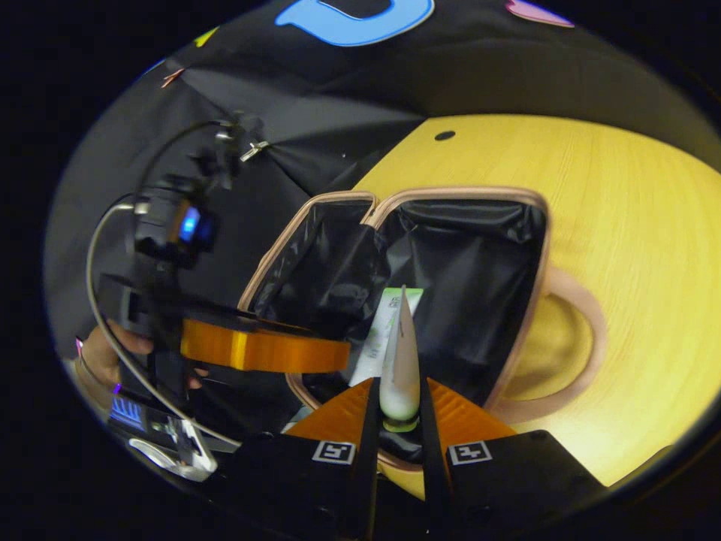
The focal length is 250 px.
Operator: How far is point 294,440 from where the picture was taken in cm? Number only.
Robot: 6.4
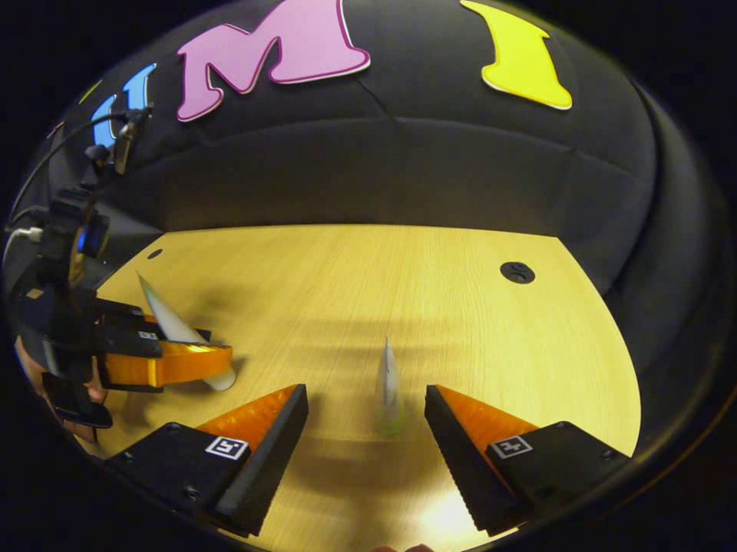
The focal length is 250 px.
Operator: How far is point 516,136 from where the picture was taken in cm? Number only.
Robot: 26.8
